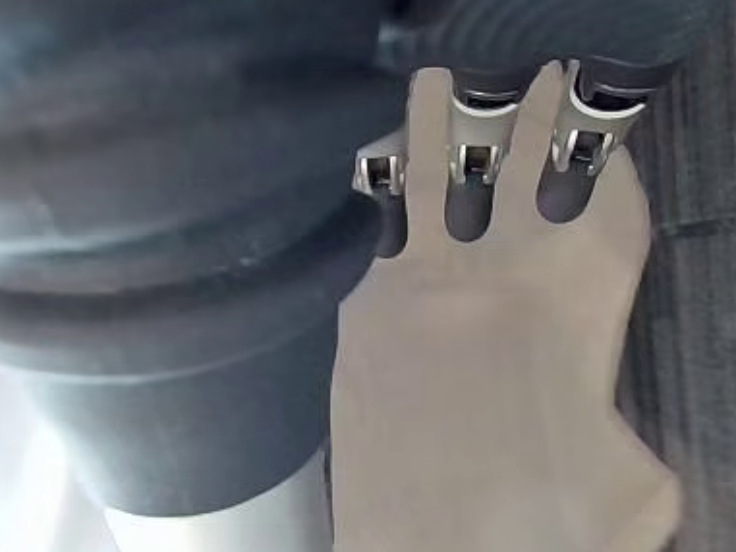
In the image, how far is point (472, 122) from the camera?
0.153 meters

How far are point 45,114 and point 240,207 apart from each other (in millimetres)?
16

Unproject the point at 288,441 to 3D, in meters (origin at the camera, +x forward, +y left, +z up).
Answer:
(0.068, 0.009, -0.019)

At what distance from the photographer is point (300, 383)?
65 millimetres

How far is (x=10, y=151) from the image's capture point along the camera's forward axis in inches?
1.83

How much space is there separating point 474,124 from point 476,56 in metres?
0.083

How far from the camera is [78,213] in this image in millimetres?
48

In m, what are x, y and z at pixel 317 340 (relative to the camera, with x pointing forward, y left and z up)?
(0.064, 0.005, -0.007)

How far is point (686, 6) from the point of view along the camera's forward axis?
0.229 ft

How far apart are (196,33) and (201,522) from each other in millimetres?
51

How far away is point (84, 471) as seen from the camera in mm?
66

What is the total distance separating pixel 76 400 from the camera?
0.059 m

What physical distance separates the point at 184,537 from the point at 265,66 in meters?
0.052

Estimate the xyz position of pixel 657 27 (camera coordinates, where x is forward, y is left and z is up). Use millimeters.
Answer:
(73, -37, 32)

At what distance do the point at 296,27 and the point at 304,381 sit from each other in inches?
1.43

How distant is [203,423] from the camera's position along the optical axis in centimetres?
6.1

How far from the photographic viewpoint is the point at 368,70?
0.057 meters

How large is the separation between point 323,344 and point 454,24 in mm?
39
